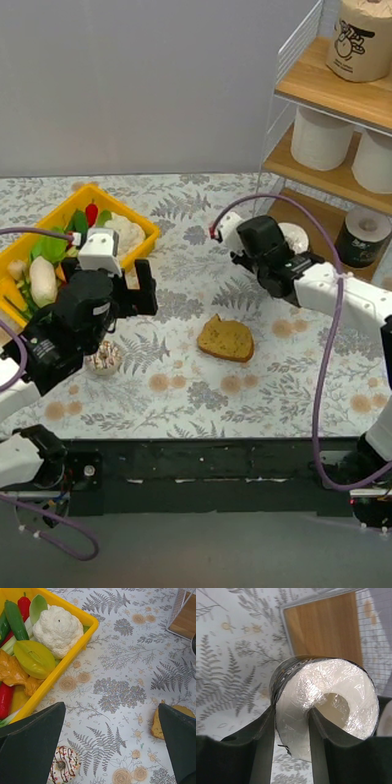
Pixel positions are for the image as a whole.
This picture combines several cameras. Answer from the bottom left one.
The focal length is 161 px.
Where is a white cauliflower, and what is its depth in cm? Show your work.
Location: (59, 629)
Opposite edges: (43, 645), (70, 613)
Apparent size = √((70 − 43)² + (645 − 613)²) = 42 px
Physical size ≈ 8.9 cm
Depth = focal length × physical size / apparent size = 161 × 8.9 / 42 = 34.1 cm
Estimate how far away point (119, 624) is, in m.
0.461
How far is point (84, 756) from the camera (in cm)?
33.0
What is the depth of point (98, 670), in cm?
40.0
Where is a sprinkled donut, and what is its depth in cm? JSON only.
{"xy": [63, 767], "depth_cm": 29.3}
